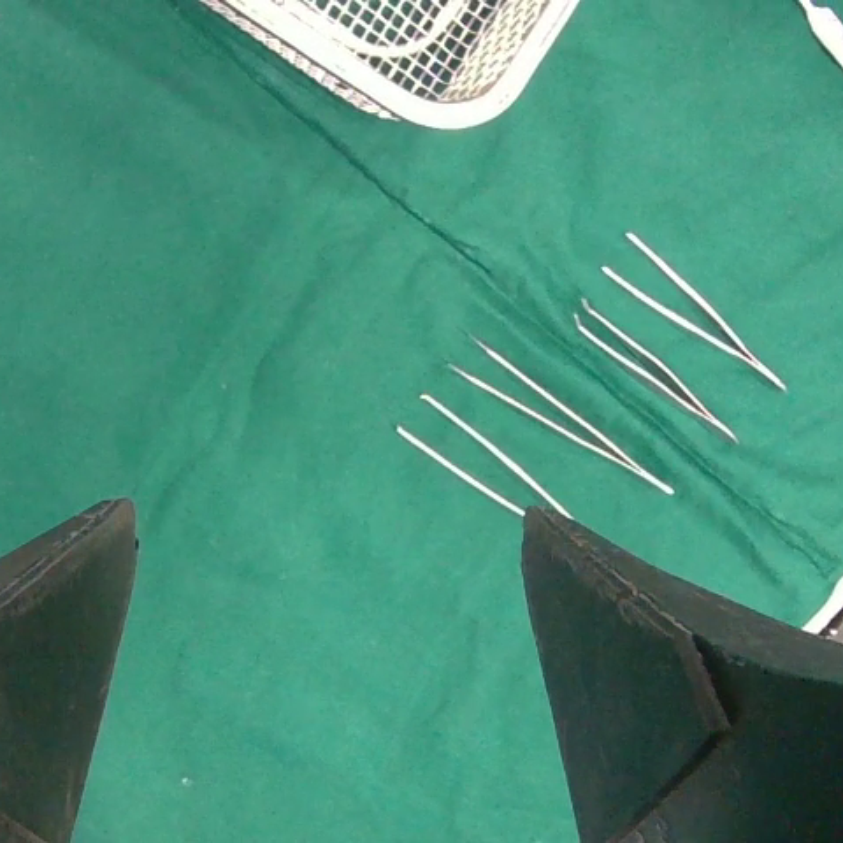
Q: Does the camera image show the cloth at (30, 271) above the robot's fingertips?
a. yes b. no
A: a
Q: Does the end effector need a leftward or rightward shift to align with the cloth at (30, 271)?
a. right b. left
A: b
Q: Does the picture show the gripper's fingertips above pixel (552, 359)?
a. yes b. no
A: b
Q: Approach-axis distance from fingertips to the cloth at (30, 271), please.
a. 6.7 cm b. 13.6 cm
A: b
